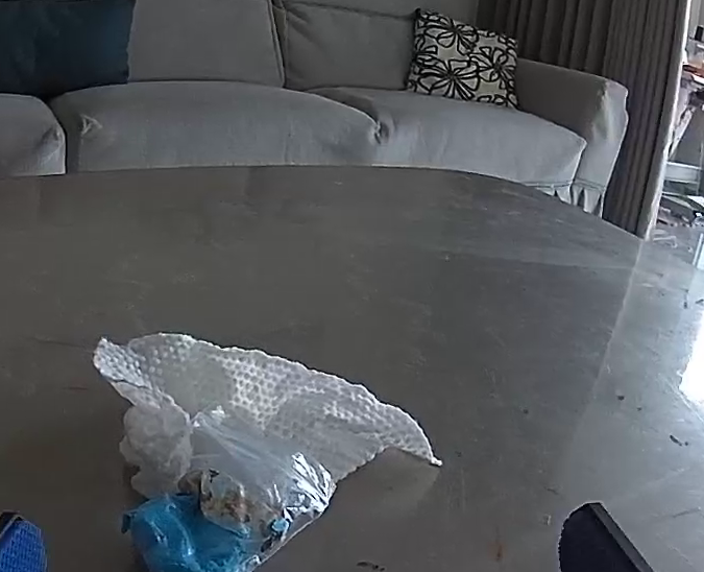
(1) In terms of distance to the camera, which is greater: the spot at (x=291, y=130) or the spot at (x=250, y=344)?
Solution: From the camera's viewpoint, the farther of the spot at (x=291, y=130) and the spot at (x=250, y=344) is the spot at (x=291, y=130).
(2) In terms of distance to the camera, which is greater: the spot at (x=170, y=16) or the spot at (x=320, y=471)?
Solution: From the camera's viewpoint, the farther of the spot at (x=170, y=16) and the spot at (x=320, y=471) is the spot at (x=170, y=16).
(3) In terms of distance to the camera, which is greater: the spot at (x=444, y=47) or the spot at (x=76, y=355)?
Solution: From the camera's viewpoint, the farther of the spot at (x=444, y=47) and the spot at (x=76, y=355) is the spot at (x=444, y=47).
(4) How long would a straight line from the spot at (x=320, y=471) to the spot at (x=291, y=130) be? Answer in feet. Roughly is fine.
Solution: Measured in 3D, the distance from the spot at (x=320, y=471) to the spot at (x=291, y=130) is 4 ft.
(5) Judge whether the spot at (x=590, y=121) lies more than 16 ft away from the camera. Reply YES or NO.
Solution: NO
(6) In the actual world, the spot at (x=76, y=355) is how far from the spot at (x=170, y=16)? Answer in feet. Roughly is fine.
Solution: Going straight from the spot at (x=76, y=355) to the spot at (x=170, y=16) covers 6 ft.
